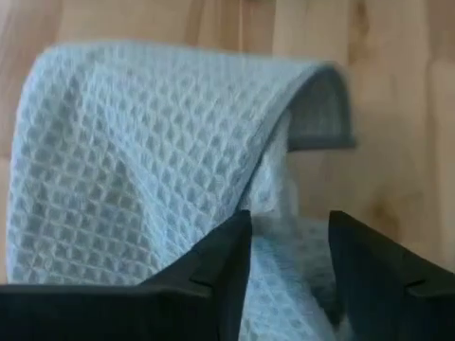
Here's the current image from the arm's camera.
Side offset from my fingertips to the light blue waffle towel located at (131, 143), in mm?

left: 66

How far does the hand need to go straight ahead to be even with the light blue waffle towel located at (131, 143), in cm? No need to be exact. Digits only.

3

